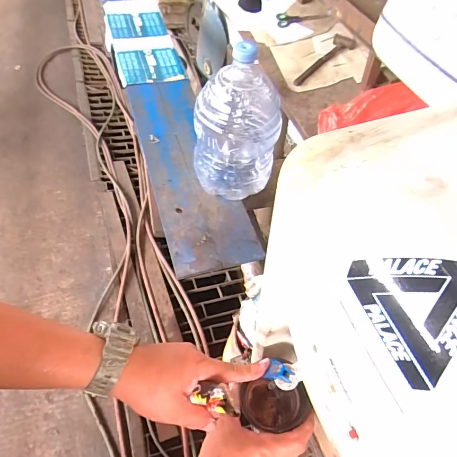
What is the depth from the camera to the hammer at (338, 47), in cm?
101.8
